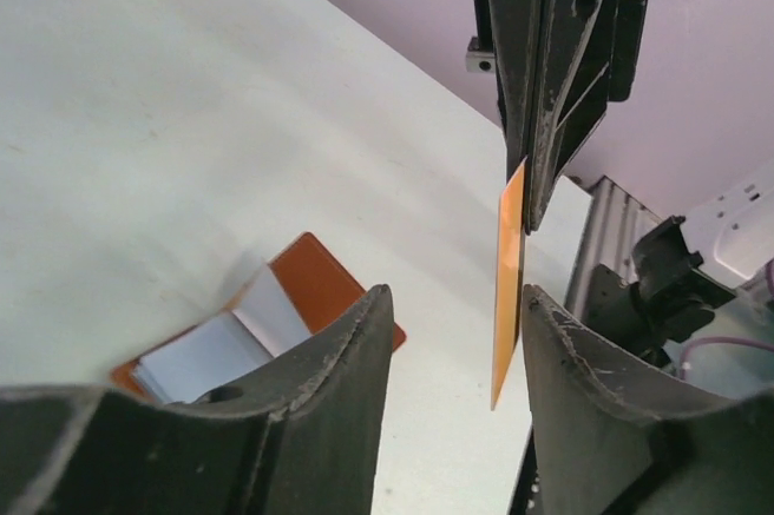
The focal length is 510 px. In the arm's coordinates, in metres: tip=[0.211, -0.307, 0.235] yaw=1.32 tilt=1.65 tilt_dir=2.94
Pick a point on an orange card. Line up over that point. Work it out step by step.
Orange card: pixel (509, 211)
Where the gripper would land: (270, 509)
Gap right in the image ~ 0.015 m
Gap up in the image ~ 0.035 m
Image right, in the arm's axes = (cos(yaw), sin(yaw)) = (cos(1.32), sin(1.32)) = (0.248, 0.969)
Image up, in the arm's axes = (-sin(yaw), cos(yaw)) = (-0.969, 0.248)
Move = gap right * image right + gap up * image up = 0.015 * (0.248, 0.969) + 0.035 * (-0.969, 0.248) = (-0.030, 0.023) m
New position = tip + move = (0.211, -0.307) + (-0.030, 0.023) = (0.181, -0.284) m
Length of the move = sqrt((-0.030)**2 + 0.023**2) = 0.038 m
Lined up to begin with (within 0.02 m)? 0.038 >= 0.02, so no
